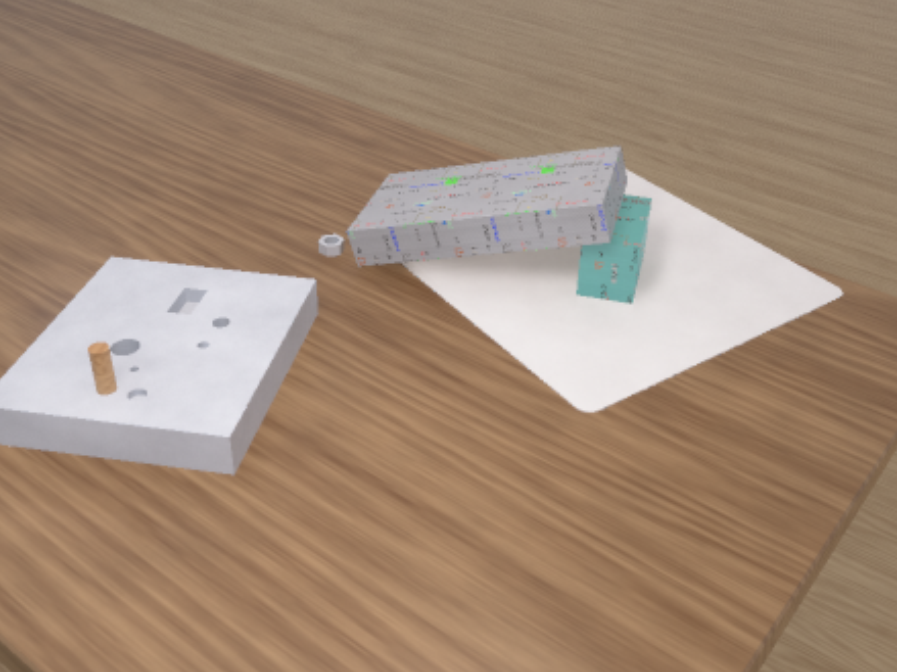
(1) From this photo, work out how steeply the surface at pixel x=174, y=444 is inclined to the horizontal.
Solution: 90°.
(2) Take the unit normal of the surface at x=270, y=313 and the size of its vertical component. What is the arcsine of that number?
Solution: 90°.
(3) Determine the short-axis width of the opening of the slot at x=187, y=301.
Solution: 1.8 centimeters.
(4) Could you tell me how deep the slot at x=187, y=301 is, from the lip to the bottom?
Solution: 1.2 centimeters.
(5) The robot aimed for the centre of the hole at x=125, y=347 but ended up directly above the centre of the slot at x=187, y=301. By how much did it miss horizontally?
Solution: 6.4 centimeters.
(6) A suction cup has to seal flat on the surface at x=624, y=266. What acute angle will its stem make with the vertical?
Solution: 89°.
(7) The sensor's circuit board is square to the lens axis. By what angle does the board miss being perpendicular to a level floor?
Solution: 35°.
